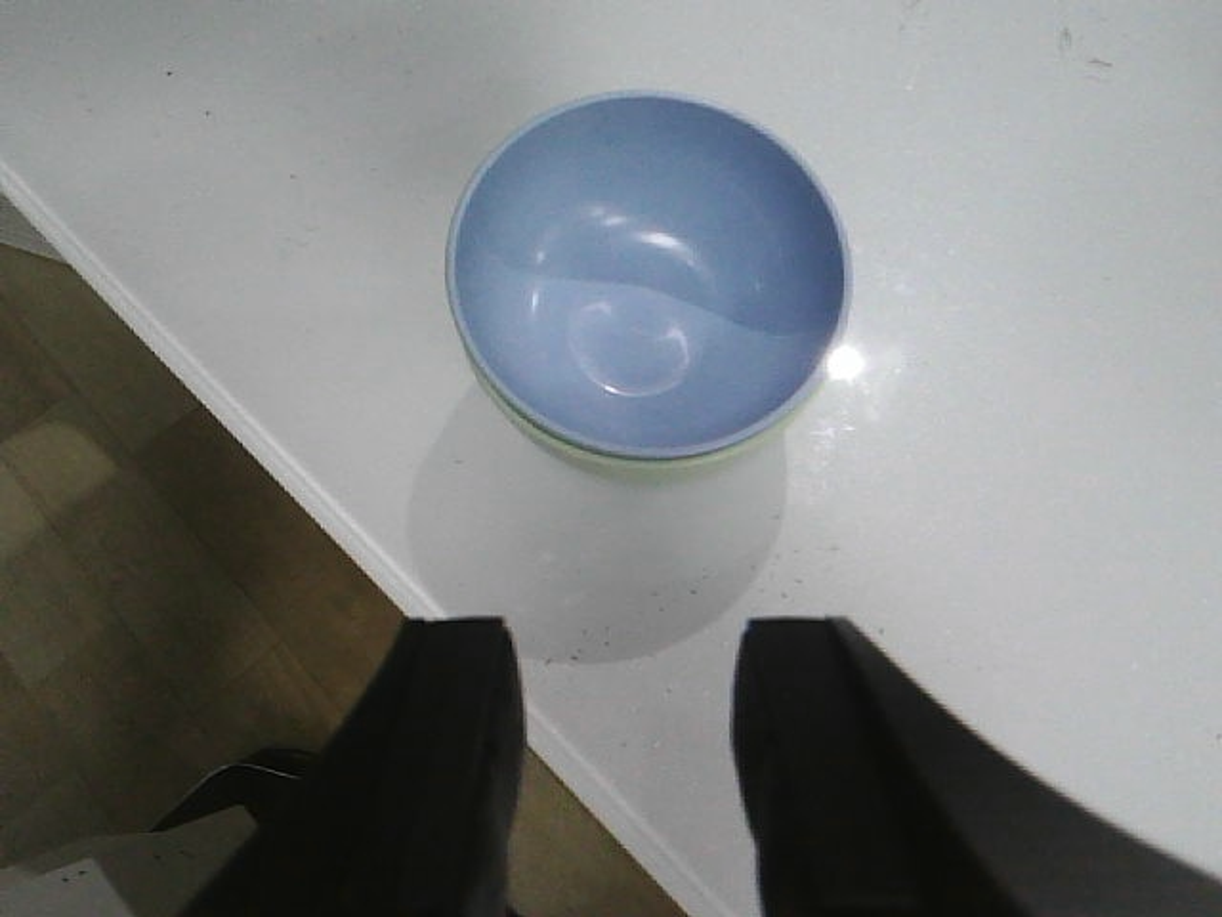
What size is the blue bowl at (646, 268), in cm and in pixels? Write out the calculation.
Real size: about 13.5 cm
Edges: (463, 199), (824, 352)
Apparent size = sqrt((824 - 463)^2 + (352 - 199)^2) = 392 px
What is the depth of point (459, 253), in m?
0.325
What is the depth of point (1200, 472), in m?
0.367
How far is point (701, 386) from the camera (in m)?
0.365
